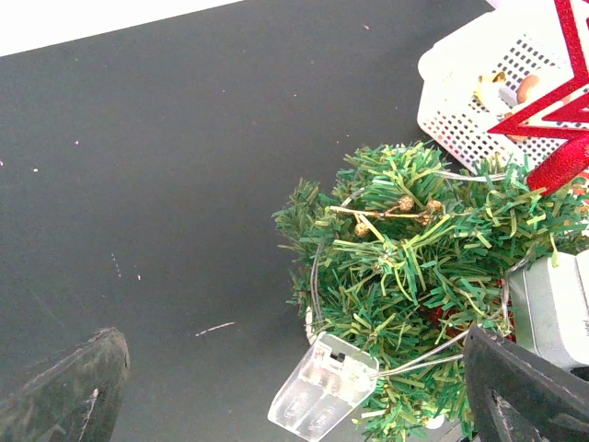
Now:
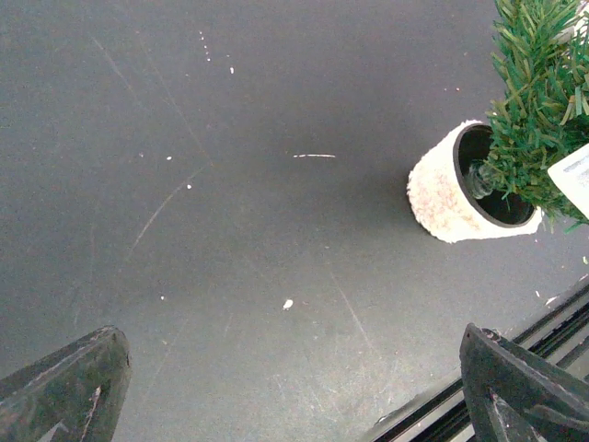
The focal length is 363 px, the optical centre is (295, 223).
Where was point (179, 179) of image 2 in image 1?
hidden
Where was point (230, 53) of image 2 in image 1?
[137, 263]
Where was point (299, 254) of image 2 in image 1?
[205, 423]
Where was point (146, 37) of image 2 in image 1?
[72, 276]
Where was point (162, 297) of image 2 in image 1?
out of view
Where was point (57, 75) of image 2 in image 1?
[10, 332]
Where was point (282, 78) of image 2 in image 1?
[182, 267]
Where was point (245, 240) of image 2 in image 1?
[157, 424]
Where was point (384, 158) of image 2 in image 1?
[282, 307]
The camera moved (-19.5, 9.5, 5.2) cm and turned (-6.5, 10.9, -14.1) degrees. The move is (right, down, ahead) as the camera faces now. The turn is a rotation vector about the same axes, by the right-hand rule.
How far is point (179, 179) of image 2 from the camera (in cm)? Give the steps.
Match in image 1: hidden, so can't triangulate
Depth: about 26.5 cm
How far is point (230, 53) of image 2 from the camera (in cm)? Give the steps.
Match in image 1: (137, 263)
Lens distortion: small
Corrected for the turn = (137, 263) rotated by (6.5, -10.9, 14.1) degrees = (46, 171)
Shift in x = 46 - 230 = -184 px
Pixels from centre = 46 - 295 = -249 px
Depth = (focal length * move right - pixels from centre * move ahead) / shift = (363 * (-19.5) - (-249) * 5.2) / (-184) = (-7078.5 - (-1294.8)) / (-184) = -5783.7 / (-184) = 31.4 cm
